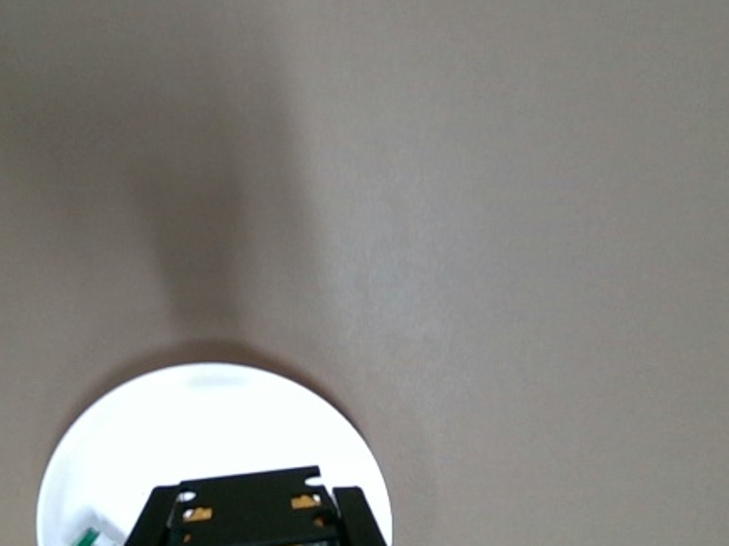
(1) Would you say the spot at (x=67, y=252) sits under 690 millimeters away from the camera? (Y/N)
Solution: Y
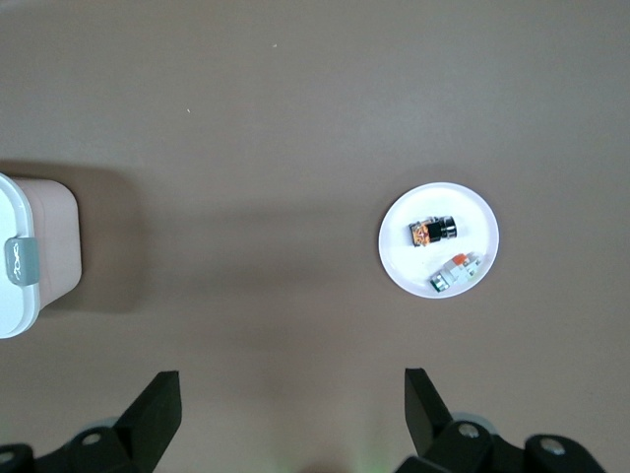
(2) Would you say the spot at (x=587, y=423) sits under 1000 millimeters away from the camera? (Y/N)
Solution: Y
